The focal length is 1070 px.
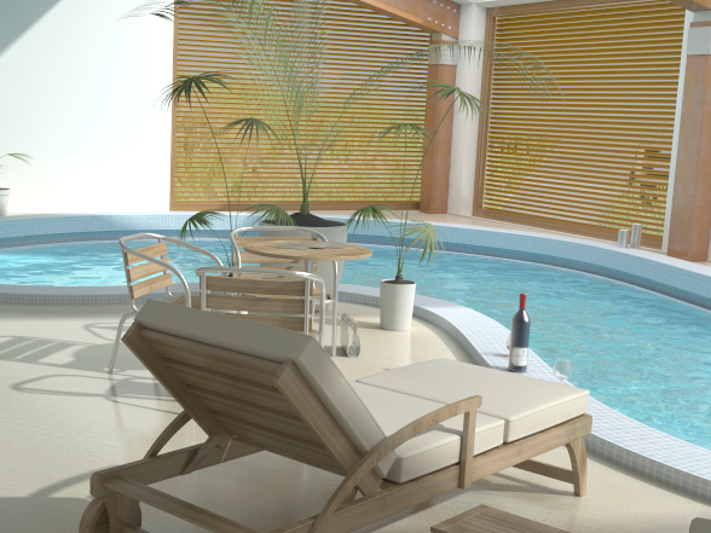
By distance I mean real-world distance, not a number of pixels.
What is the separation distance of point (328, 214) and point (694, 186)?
537 cm

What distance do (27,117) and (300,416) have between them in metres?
11.4

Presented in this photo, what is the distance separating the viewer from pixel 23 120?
13.3m

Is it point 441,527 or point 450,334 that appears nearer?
point 441,527

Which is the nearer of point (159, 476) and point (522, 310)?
point (159, 476)

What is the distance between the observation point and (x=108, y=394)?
5.36 meters

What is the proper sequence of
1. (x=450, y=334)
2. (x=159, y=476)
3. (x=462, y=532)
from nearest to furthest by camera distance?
(x=462, y=532)
(x=159, y=476)
(x=450, y=334)

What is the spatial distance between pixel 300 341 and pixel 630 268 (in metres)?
9.33

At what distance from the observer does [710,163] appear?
38.8ft

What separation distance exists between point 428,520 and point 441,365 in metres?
0.77

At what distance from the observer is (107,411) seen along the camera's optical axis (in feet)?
16.6

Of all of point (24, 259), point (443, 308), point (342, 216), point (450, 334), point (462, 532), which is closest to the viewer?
point (462, 532)

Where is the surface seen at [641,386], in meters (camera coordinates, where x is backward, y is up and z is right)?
(-7.28, -0.80, 1.89)

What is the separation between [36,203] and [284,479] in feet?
33.3

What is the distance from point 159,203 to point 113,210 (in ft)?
2.13

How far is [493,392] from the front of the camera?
4088mm

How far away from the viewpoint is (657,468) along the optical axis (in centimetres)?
455

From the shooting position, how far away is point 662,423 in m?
6.39

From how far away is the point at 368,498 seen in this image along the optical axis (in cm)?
320

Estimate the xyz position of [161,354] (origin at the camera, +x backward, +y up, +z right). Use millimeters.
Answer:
(-3333, -278, -610)

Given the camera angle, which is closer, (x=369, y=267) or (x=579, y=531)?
(x=579, y=531)

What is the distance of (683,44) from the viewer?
12.3 m

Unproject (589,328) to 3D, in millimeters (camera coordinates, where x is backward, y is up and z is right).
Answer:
(-9209, -522, 1961)
